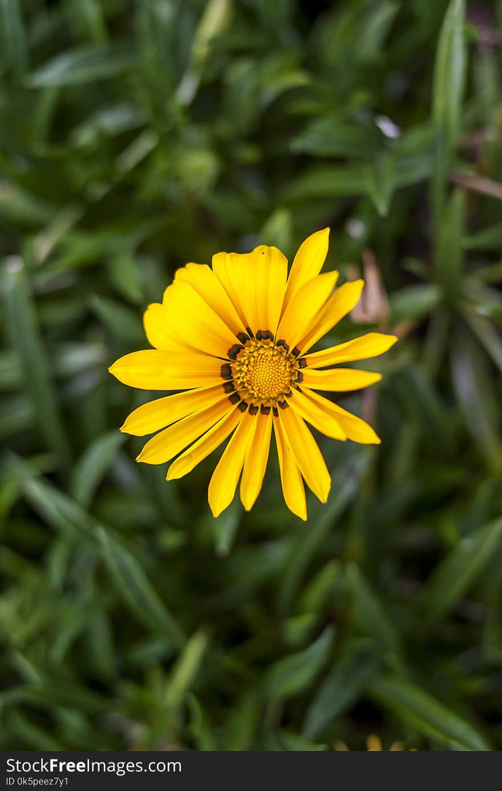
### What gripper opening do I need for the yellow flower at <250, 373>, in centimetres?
7.5 centimetres.

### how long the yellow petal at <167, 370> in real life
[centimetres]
2.8 centimetres.

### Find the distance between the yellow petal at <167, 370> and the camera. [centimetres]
27.5 centimetres.

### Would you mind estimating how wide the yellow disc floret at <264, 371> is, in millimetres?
16 millimetres.

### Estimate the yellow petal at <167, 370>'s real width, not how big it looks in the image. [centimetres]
0.9 centimetres.

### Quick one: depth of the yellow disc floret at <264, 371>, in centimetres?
28.7 centimetres.

